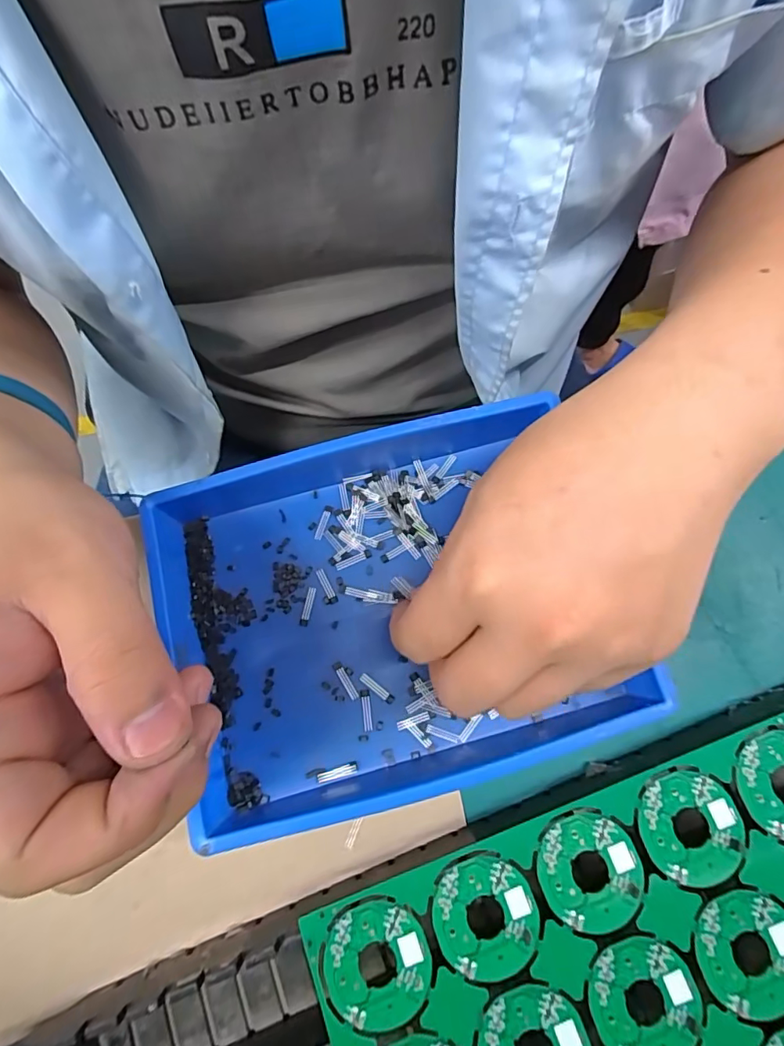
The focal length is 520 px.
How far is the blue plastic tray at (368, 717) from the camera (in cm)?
23.8
